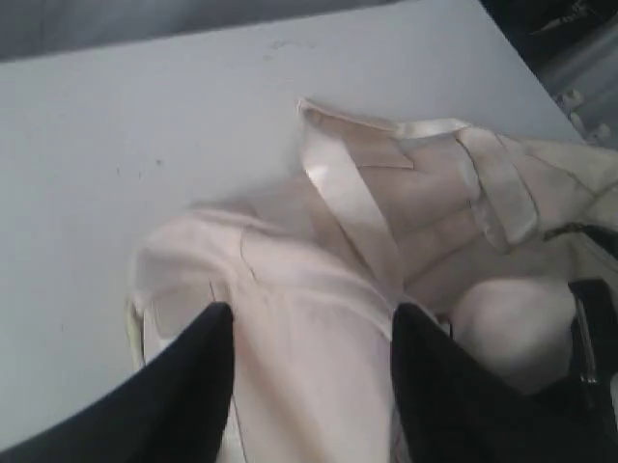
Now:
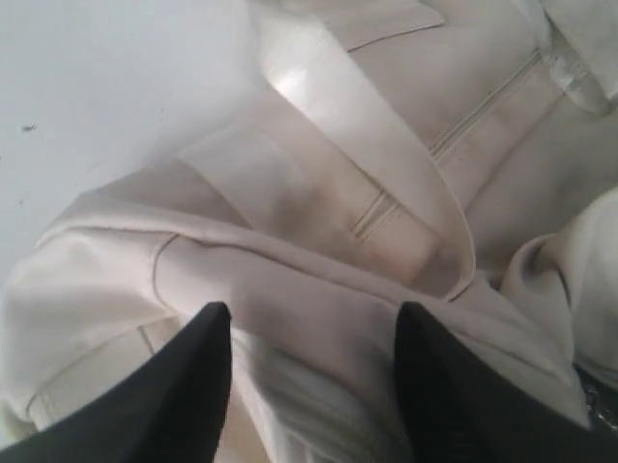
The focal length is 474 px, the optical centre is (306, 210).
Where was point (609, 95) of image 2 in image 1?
[510, 240]
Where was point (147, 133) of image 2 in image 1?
[225, 185]
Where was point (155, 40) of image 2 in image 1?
[241, 137]
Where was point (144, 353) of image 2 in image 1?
[215, 285]
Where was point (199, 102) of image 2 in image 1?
[258, 177]
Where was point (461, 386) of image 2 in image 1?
on the gripper
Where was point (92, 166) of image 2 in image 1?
[191, 195]
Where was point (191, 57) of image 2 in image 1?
[259, 151]
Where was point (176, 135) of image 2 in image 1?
[241, 191]
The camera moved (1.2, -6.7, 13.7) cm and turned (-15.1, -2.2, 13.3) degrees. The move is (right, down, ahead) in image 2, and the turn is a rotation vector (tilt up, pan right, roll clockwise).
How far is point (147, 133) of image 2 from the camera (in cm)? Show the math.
Match in image 1: (225, 185)
Lens distortion: small
With the camera's turn undone = (225, 185) rotated by (15.1, 2.2, -13.3) degrees = (222, 75)
Parallax in x = 222 - 147 = 75 px
Pixels from centre = 222 - 306 = -84 px
Depth = (focal length * move right - pixels from centre * move ahead) / parallax = (474 * 1.2 - (-84) * 13.7) / 75 = (568.8 - (-1150.8)) / 75 = 1719.6 / 75 = 22.9 cm
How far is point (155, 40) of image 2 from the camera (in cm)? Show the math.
Match in image 1: (241, 137)
Lens distortion: small
With the camera's turn undone = (241, 137) rotated by (15.1, 2.2, -13.3) degrees = (224, 19)
Parallax in x = 224 - 155 = 69 px
Pixels from centre = 224 - 306 = -82 px
Depth = (focal length * move right - pixels from centre * move ahead) / parallax = (474 * 1.2 - (-82) * 13.7) / 69 = (568.8 - (-1123.4)) / 69 = 1692.2 / 69 = 24.5 cm
